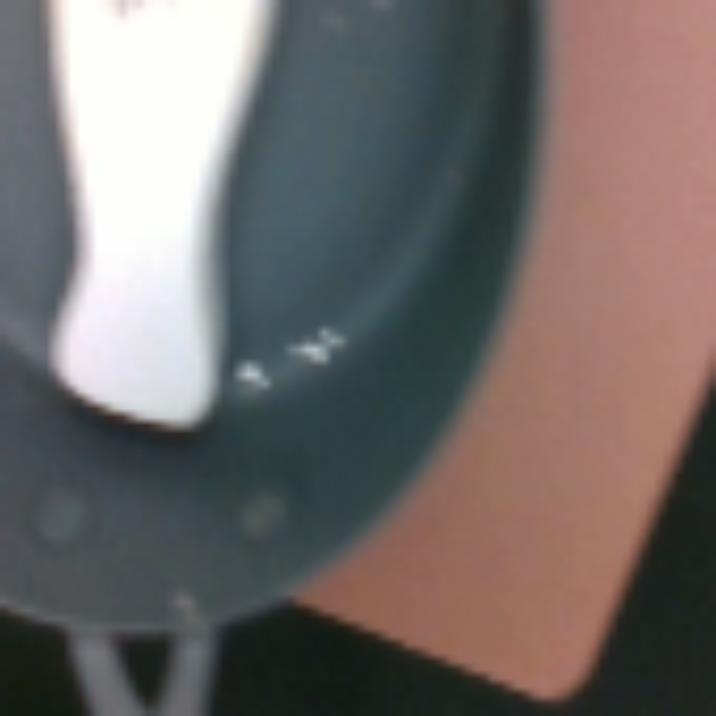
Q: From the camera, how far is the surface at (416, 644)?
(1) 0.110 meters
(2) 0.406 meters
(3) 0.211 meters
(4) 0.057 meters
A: (3)
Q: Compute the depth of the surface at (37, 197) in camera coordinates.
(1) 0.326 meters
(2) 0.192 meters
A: (2)
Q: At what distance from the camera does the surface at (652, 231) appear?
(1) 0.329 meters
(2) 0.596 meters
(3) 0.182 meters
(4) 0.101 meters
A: (3)
